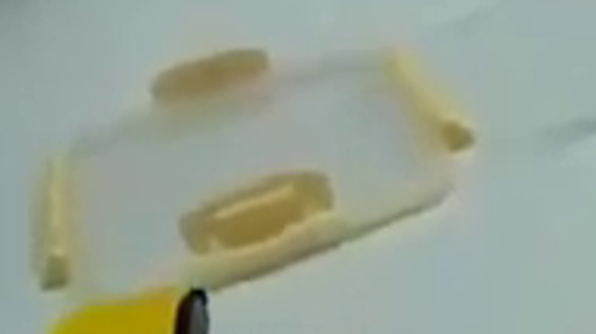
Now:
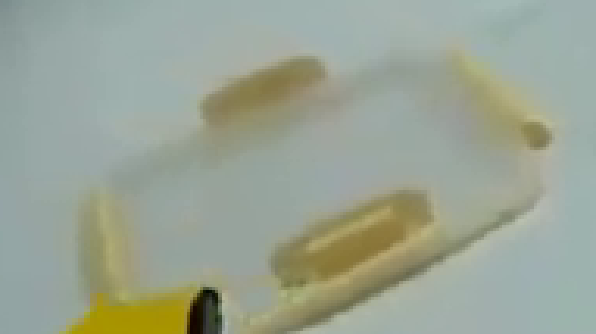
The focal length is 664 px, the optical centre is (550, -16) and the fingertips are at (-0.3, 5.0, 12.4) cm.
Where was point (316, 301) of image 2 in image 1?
[220, 267]
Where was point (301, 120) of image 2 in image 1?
[239, 109]
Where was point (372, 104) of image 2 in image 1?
[304, 99]
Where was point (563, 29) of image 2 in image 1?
[509, 37]
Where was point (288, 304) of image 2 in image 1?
[194, 268]
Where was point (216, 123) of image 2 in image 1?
[164, 103]
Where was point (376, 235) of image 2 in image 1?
[275, 211]
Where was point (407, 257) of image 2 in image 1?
[307, 237]
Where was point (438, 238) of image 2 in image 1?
[338, 223]
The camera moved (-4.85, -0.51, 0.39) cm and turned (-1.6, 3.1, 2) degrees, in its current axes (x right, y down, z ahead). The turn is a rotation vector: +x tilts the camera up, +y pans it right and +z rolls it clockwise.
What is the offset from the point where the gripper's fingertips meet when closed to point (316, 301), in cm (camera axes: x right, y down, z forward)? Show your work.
In image 1: (220, 267)
Lens distortion: too large to triangulate
Estimated depth: about 20.0 cm
Right of the camera: about -8.1 cm
Down from the camera: about 10.9 cm
From the fingertips = (right, down, depth) - fingertips = (-8.1, 10.9, 20.0) - (-0.3, 5.0, 12.4) = (-7.8, 5.9, 7.6) cm
Would the fingertips close on that exact spot? no
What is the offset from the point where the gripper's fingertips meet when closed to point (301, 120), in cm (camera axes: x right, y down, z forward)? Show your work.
In image 1: (239, 109)
Lens distortion: too large to triangulate
Estimated depth: about 29.0 cm
Right of the camera: about -11.7 cm
Down from the camera: about 6.3 cm
From the fingertips = (right, down, depth) - fingertips = (-11.7, 6.3, 29.0) - (-0.3, 5.0, 12.4) = (-11.4, 1.3, 16.6) cm
Would the fingertips close on that exact spot? no
